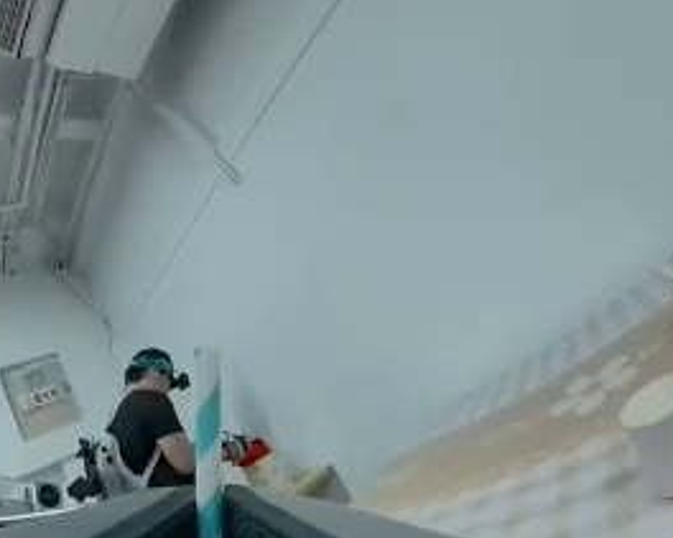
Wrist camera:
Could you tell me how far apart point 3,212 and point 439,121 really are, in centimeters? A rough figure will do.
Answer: Just about 205 centimeters.
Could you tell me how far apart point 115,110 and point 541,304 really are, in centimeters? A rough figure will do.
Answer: Just about 174 centimeters.
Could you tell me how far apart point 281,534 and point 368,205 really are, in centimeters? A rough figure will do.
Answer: Just about 110 centimeters.
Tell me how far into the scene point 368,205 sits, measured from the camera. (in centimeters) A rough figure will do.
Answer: Maybe 114 centimeters.
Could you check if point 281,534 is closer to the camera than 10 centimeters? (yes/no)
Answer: Yes.
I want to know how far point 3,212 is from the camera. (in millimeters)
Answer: 1521 millimeters from the camera.
